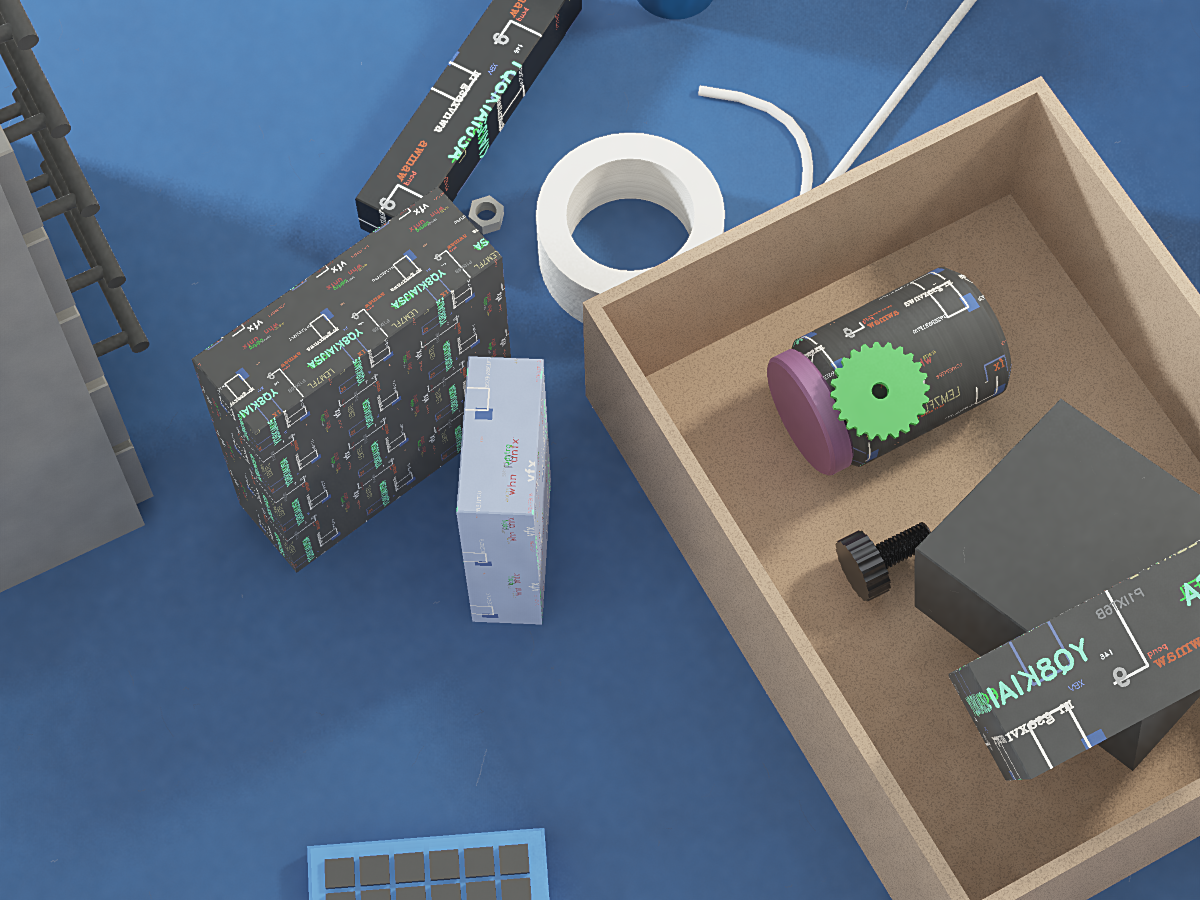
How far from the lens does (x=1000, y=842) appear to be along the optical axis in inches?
58.09

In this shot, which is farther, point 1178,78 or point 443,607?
point 1178,78

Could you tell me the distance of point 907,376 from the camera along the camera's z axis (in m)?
1.494

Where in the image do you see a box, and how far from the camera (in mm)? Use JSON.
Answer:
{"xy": [356, 377], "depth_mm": 1403}

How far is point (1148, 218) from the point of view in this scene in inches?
64.50

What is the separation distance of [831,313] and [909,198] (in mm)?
87

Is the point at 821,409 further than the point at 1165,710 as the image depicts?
Yes

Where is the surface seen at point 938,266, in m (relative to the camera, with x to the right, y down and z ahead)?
(0.205, -0.111, 1.623)

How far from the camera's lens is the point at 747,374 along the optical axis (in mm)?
1594

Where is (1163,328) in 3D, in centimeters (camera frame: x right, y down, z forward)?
(32.1, -6.9, 152.7)

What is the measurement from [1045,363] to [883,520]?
14.2cm

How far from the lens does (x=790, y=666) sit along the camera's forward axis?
4.693 ft

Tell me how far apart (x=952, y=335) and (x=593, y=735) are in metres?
0.303

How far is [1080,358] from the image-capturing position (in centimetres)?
159.6

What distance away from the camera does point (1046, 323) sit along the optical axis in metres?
1.606

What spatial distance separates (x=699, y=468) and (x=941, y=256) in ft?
0.890

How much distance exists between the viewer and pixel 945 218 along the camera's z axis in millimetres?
1623

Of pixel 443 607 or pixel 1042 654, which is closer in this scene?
pixel 1042 654
